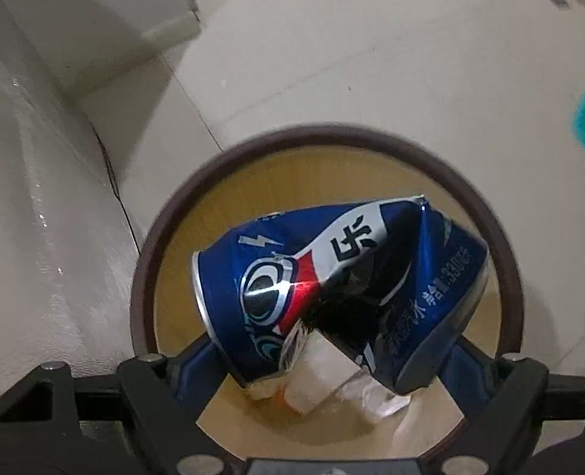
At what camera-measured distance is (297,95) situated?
95.0 centimetres

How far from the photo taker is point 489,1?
105.2 centimetres

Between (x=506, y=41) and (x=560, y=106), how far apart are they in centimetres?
23.3

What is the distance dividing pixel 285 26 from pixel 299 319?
1.07 meters

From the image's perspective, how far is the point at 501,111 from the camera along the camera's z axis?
0.91 m

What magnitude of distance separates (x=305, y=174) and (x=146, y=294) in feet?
0.48

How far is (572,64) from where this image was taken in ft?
3.15

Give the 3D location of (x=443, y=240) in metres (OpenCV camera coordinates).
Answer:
(0.041, 0.001, 0.117)

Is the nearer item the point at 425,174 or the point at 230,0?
the point at 425,174

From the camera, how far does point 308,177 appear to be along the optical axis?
0.34 metres

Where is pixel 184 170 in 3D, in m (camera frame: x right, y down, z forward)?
(-0.223, -0.136, 0.896)

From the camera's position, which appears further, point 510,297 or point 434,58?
point 434,58

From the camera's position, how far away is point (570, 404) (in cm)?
8.2

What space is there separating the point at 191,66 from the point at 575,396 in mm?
1068

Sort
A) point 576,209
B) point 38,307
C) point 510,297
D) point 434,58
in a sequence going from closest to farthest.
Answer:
point 510,297 → point 38,307 → point 576,209 → point 434,58

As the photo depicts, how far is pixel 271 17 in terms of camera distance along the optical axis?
1.05m

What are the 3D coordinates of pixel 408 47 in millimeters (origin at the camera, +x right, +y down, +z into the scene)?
(274, -463, 992)

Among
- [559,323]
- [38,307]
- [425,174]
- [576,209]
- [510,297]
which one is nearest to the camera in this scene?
[510,297]

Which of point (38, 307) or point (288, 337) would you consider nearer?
point (288, 337)

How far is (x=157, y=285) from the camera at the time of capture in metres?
0.28

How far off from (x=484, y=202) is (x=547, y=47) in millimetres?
1019

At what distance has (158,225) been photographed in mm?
280

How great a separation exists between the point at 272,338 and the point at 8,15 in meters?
0.82
